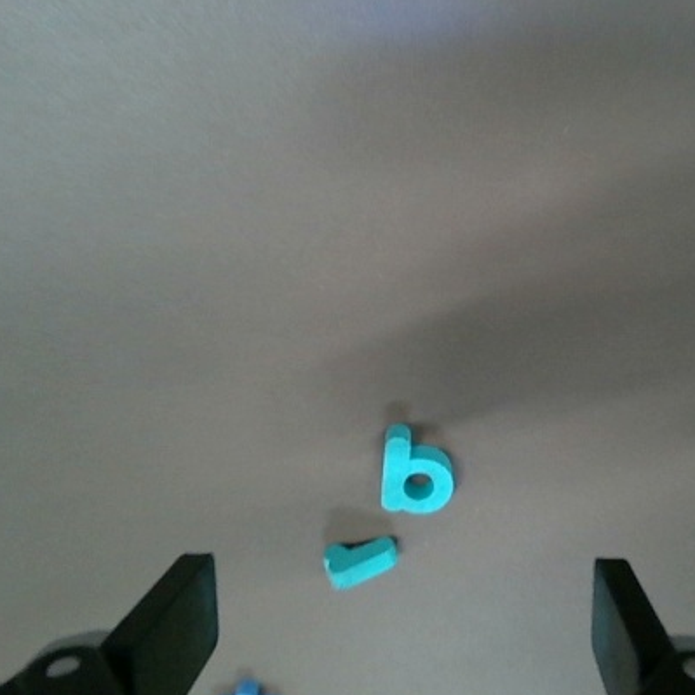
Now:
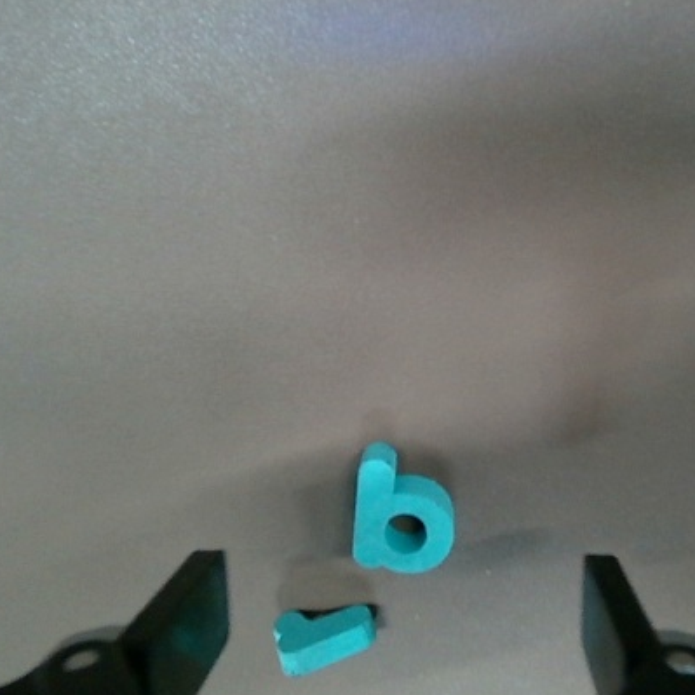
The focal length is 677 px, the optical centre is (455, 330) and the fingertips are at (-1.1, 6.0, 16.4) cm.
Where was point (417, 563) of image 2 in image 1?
[427, 506]
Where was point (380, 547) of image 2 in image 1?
[400, 497]
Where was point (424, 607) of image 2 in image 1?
[432, 536]
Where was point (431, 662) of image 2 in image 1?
[438, 575]
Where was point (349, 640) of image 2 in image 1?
[379, 562]
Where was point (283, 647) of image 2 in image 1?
[331, 569]
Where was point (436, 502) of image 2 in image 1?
[440, 463]
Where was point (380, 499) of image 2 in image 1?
[400, 464]
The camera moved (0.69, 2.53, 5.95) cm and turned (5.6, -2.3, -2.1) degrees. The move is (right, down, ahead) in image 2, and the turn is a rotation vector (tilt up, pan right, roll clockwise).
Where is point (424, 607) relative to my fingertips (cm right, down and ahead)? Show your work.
Match in image 1: (432, 536)
Lens distortion: small
With the camera's turn undone = (432, 536) rotated by (-5.6, 2.3, 2.1) degrees = (450, 610)
Parallax in x = 450 - 424 = 26 px
Pixels from centre = 450 - 455 = -5 px
Depth = (focal length · move right - pixels from centre · move ahead) / parallax = (677 · 0.69 - (-5) · 5.95) / 26 = (467.13 - (-29.75)) / 26 = 496.88 / 26 = 19.1 cm
Right of the camera = (x - centre x) · depth / focal length = (424 - 455) · 19.1 / 677 = -0.9 cm
Down from the camera = (y - centre y) · depth / focal length = (607 - 330) · 19.1 / 677 = 7.8 cm
From the fingertips = (right, down, depth) - fingertips = (-0.9, 7.8, 19.1) - (-1.1, 6.0, 16.4) = (0.2, 1.8, 2.7) cm
Would the fingertips close on that exact spot? no
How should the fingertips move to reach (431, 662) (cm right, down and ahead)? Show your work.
Match in image 1: (438, 575)
Lens distortion: small, but the parallax is too slight for a reliable depth
Depth ≈ 18.8 cm
Right of the camera = (x - centre x) · depth / focal length = (431 - 455) · 18.8 / 677 = -0.7 cm
Down from the camera = (y - centre y) · depth / focal length = (662 - 330) · 18.8 / 677 = 9.2 cm
From the fingertips = (right, down, depth) - fingertips = (-0.7, 9.2, 18.8) - (-1.1, 6.0, 16.4) = (0.4, 3.2, 2.4) cm
Would the fingertips close on that exact spot? no
